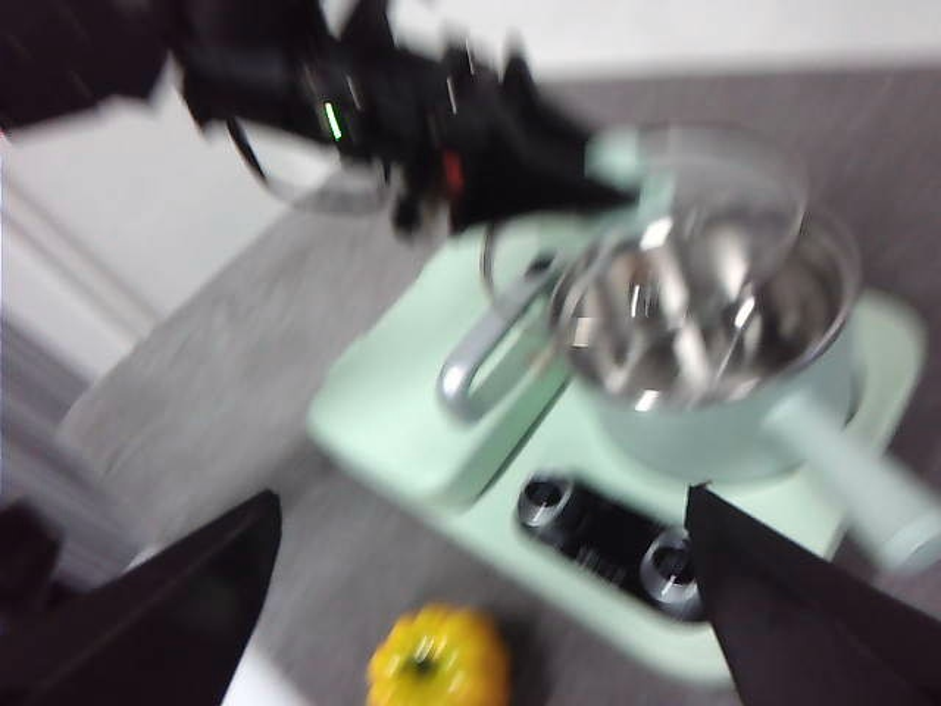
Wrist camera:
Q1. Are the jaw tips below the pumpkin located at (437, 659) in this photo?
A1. No.

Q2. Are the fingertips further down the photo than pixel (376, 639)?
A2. No.

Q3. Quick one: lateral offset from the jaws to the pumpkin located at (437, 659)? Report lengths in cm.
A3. Left 2.6 centimeters.

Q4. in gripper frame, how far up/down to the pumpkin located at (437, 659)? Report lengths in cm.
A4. Down 22.6 centimeters.

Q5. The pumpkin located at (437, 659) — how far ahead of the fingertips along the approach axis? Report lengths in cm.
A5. Approx. 18.3 centimeters.

